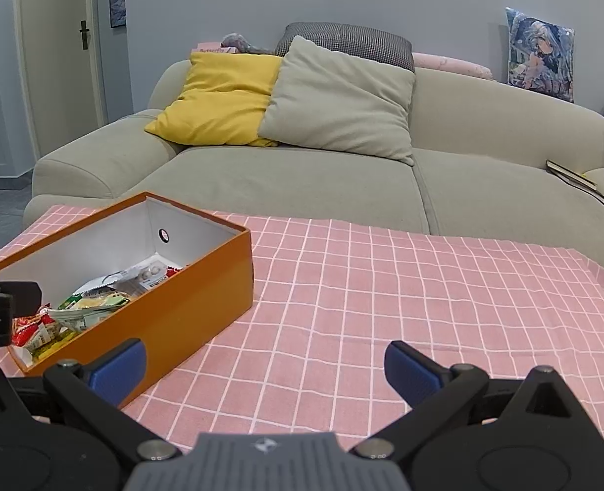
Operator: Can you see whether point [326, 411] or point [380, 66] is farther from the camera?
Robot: Point [380, 66].
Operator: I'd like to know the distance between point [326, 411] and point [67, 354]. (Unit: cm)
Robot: 25.1 cm.
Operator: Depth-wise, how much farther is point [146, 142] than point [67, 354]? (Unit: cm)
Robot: 76.0 cm.
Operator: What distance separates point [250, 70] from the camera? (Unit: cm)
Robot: 112.2 cm.
